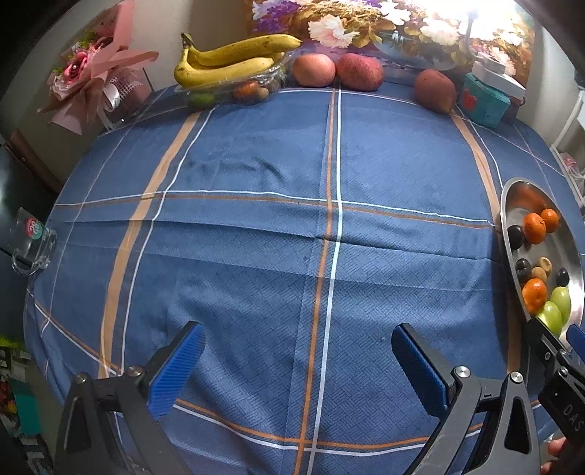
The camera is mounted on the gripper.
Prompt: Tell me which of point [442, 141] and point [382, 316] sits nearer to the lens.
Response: point [382, 316]

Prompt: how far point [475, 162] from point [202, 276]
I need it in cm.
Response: 36.0 cm

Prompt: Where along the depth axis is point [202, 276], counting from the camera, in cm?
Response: 19.1 cm

